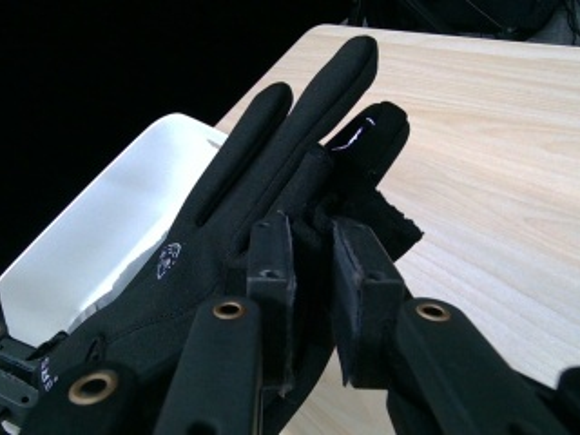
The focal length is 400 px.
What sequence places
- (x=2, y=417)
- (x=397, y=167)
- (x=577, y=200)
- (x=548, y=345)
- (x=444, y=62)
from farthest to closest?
(x=444, y=62), (x=397, y=167), (x=577, y=200), (x=548, y=345), (x=2, y=417)

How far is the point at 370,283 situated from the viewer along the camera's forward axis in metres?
0.071

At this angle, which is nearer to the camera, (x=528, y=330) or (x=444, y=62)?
(x=528, y=330)

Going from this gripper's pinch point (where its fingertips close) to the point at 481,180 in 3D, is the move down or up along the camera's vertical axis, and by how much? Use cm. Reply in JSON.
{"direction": "up", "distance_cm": 3.7}

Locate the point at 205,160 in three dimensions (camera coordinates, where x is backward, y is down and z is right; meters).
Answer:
(-0.443, -0.065, -0.096)

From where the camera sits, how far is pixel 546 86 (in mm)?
356

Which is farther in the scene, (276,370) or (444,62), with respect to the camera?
(444,62)

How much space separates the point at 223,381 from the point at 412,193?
1.061ft

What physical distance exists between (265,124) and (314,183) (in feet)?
0.112

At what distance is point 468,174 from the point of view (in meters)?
0.338

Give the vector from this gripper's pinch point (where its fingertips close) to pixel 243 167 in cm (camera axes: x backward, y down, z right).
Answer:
(-1.9, -2.3, -1.8)

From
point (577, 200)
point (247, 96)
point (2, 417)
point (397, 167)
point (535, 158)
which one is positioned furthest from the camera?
point (247, 96)

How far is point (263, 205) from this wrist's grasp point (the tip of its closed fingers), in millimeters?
15

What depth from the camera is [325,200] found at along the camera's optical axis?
0.359 feet

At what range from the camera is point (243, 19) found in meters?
1.056

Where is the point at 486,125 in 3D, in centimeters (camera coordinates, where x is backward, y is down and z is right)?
(-35.8, -8.1, 17.4)

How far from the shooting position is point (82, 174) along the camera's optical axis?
0.918 metres

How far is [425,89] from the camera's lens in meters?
0.416

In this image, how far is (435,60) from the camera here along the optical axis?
1.421 feet

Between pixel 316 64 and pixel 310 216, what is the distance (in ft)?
1.531

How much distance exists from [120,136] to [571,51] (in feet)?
2.918

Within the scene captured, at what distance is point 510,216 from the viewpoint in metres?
0.304

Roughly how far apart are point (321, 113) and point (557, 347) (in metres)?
0.232

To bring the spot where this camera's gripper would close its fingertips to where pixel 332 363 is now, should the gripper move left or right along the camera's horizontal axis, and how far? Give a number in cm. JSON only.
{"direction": "right", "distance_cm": 2.9}

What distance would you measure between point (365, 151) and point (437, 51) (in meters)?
0.385

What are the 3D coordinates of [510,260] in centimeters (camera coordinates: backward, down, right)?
(-28.7, 3.0, 15.5)

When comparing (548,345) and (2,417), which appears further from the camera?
(548,345)
